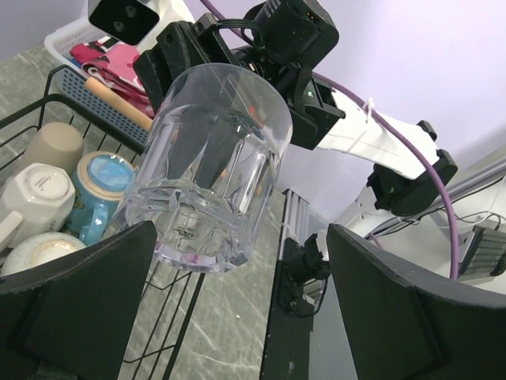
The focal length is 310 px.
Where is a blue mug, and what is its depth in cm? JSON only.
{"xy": [103, 176], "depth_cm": 42.4}
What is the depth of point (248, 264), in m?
0.703
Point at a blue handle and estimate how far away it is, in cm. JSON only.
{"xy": [92, 233], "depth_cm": 40.9}
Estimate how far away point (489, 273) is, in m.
0.916
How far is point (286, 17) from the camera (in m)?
0.259
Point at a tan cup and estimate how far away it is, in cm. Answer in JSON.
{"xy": [57, 146], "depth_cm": 41.6}
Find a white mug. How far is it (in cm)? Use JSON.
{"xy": [37, 198], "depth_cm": 35.9}
